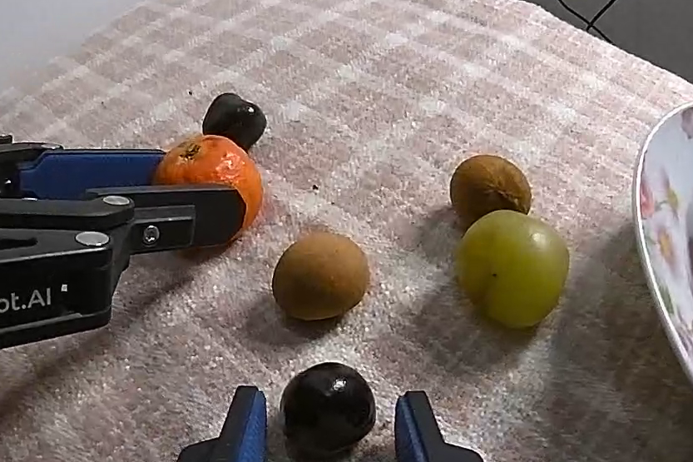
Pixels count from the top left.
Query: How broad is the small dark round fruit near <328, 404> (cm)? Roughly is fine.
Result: About 2 cm across.
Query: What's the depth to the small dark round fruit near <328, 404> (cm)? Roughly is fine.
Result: I'd say 12 cm.
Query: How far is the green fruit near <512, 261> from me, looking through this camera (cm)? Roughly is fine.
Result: The camera is 13 cm from the green fruit near <512, 261>.
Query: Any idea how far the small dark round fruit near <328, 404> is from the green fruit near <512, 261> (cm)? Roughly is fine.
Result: Roughly 6 cm in a straight line.
